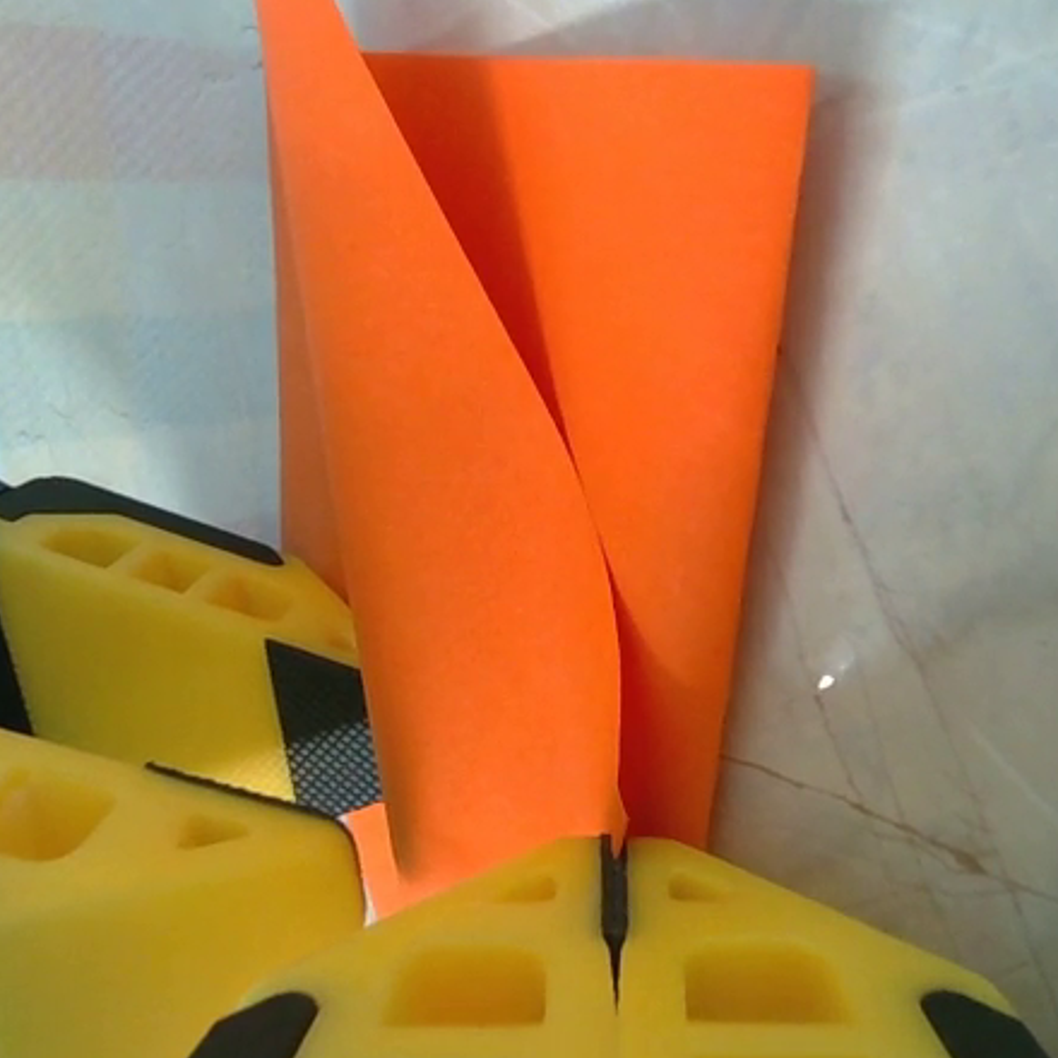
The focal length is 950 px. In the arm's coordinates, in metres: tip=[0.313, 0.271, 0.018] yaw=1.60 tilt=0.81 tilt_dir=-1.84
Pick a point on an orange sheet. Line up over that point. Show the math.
Orange sheet: pixel (609, 200)
Going straight down, the gripper lands at: (674, 855)
Offset right in the picture ≈ -0.001 m
Offset up in the picture ≈ 0.064 m
Picture right, in the arm's axes = (cos(yaw), sin(yaw)) = (cos(1.60), sin(1.60)) = (-0.029, 1.000)
Picture up, in the arm's axes = (-sin(yaw), cos(yaw)) = (-1.000, -0.029)
Move = offset right × picture right + offset up × picture up = -0.001 × (-0.029, 1.000) + 0.064 × (-1.000, -0.029) = (-0.064, -0.003) m
Goal = tip + move = (0.313, 0.271) + (-0.064, -0.003) = (0.249, 0.268) m
Distance to move = √((-0.064)² + (-0.003)²) = 0.064 m
Lined up to begin with (within 0.02 m)? 0.064 ≥ 0.02, so no
